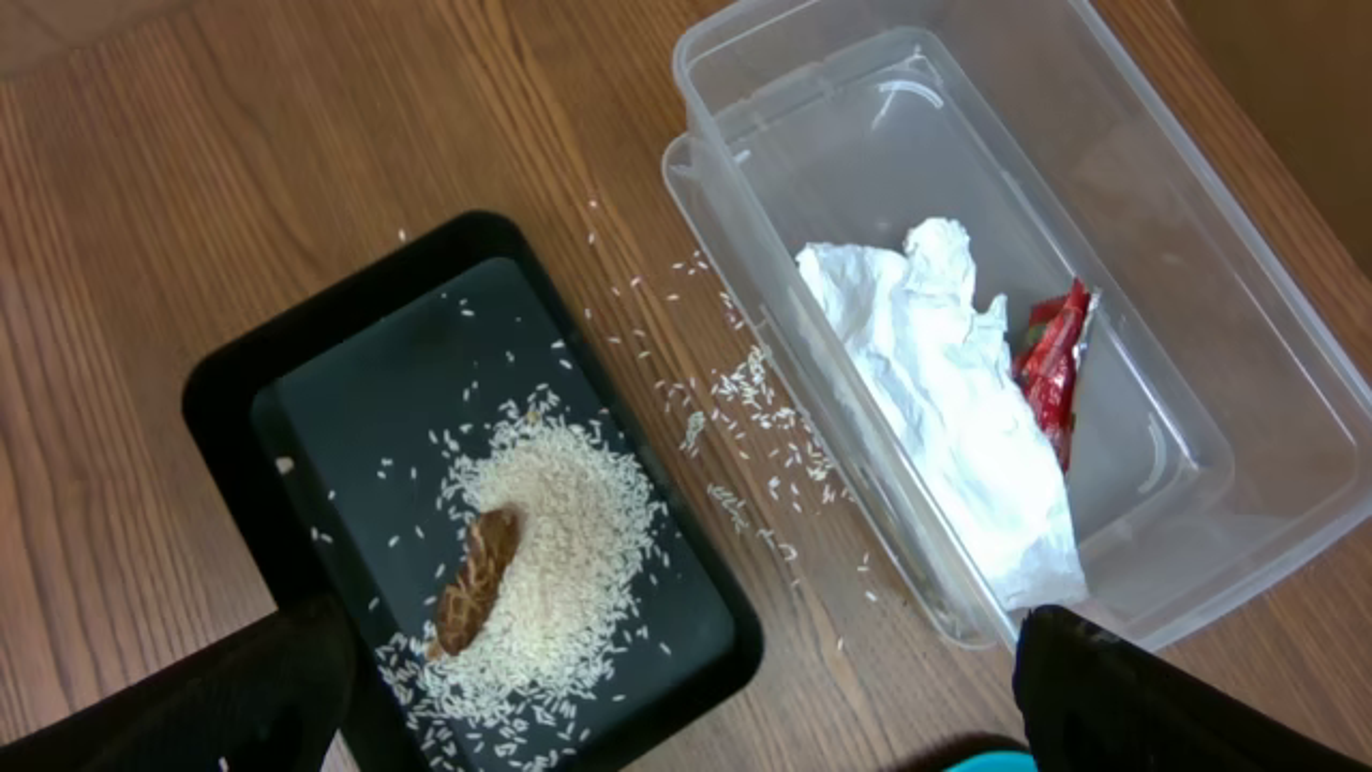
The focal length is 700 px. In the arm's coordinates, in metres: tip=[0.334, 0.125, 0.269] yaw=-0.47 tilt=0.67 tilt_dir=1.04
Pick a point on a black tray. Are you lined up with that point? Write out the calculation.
Black tray: at (378, 367)
Spot straight below the gripper: (658, 561)
Gap right in the picture ≈ -0.155 m
Gap up in the picture ≈ 0.101 m
Picture right, in the arm's axes = (cos(yaw), sin(yaw)) = (cos(-0.47), sin(-0.47)) = (0.892, -0.453)
Picture up, in the arm's axes = (-sin(yaw), cos(yaw)) = (0.453, 0.892)
Move = gap right × picture right + gap up × picture up = -0.155 × (0.892, -0.453) + 0.101 × (0.453, 0.892) = (-0.093, 0.160) m
Goal = tip + move = (0.334, 0.125) + (-0.093, 0.160) = (0.241, 0.285) m
Distance to move = √((-0.093)² + 0.160²) = 0.185 m
Lined up (within 0.02 m)? 0.185 ≥ 0.02, so no
